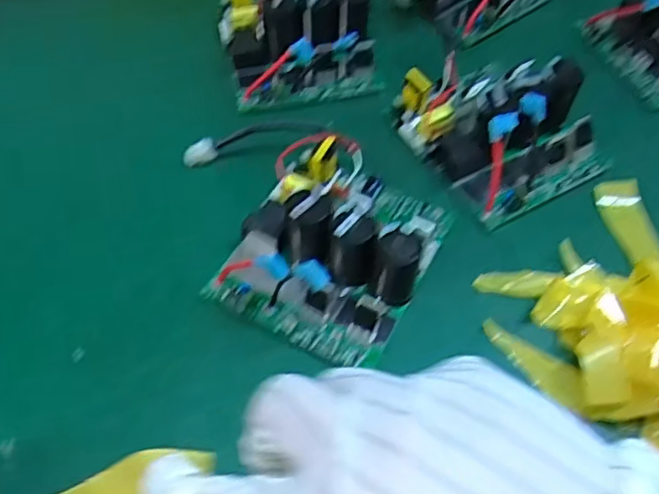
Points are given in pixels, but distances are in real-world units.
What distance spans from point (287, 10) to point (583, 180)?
268 mm

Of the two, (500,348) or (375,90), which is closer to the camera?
(500,348)

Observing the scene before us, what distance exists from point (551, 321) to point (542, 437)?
263 mm

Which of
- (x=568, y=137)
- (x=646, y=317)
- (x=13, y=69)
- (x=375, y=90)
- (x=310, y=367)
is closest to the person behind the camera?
(x=646, y=317)

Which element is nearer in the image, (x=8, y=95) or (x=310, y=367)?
(x=310, y=367)

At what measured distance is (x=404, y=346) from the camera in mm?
435

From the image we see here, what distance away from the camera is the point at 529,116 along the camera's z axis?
45.4 centimetres

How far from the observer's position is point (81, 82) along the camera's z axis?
634 mm

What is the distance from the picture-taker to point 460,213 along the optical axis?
0.46 m

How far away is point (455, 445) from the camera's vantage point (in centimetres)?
16.7

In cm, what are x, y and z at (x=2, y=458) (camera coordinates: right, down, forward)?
(-18.1, 11.7, 35.8)

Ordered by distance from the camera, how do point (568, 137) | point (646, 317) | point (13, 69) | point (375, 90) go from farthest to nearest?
point (13, 69) → point (375, 90) → point (568, 137) → point (646, 317)

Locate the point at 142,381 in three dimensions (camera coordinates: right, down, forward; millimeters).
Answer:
(-112, 80, 387)

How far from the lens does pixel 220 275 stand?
42.5 cm

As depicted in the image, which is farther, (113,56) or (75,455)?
(113,56)

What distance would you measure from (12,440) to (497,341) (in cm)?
29.3

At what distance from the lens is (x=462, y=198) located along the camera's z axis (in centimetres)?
47.0

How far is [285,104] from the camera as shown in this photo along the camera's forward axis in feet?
1.73

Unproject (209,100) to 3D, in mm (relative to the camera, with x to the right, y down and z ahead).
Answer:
(-117, -143, 632)

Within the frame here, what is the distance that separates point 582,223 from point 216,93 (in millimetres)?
362

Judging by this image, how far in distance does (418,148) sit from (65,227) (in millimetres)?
280

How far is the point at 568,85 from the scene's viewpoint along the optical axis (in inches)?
18.47

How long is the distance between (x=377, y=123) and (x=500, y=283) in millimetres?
165
